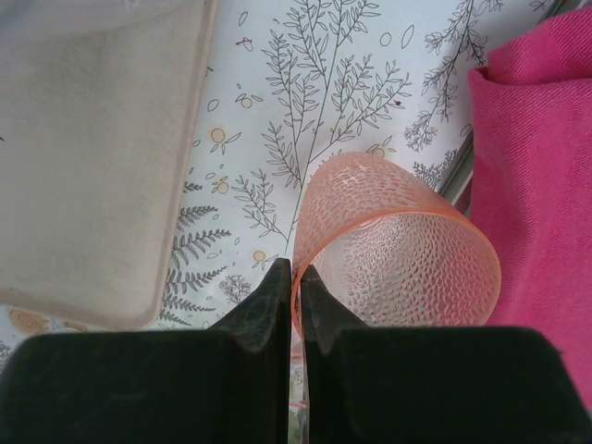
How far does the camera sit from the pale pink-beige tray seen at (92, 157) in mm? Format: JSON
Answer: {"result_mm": 221}
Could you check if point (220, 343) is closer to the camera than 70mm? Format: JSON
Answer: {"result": true}
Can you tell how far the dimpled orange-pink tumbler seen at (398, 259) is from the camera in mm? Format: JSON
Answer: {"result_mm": 179}
